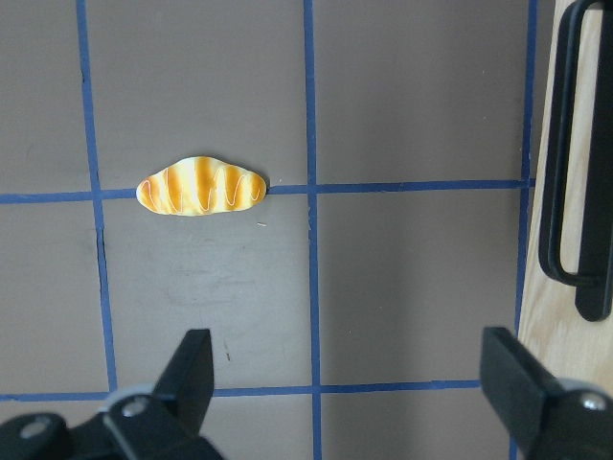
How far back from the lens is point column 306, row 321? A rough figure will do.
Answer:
Maybe 53 centimetres.
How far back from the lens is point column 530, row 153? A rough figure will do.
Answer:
Maybe 51 centimetres.
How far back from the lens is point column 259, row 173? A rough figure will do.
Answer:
Maybe 50 centimetres.
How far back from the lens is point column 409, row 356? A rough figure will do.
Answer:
Maybe 54 centimetres.
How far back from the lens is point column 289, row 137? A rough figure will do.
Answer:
Maybe 50 centimetres.
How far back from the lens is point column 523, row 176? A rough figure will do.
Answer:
Maybe 51 centimetres.
